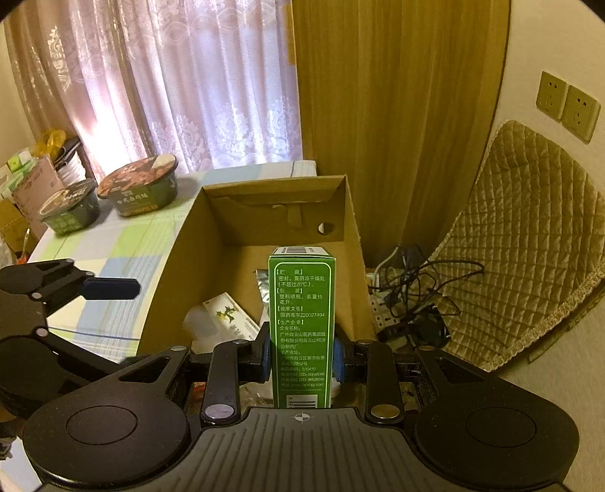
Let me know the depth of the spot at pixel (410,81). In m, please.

0.50 m, roughly.

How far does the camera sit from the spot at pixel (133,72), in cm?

The spot at pixel (133,72) sits about 103 cm away.

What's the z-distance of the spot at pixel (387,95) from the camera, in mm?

It's roughly 533 mm from the lens.

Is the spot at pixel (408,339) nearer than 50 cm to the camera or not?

no

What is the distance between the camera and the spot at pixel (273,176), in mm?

I'd say 625 mm.

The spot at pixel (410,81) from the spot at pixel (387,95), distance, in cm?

Estimated: 7 cm.

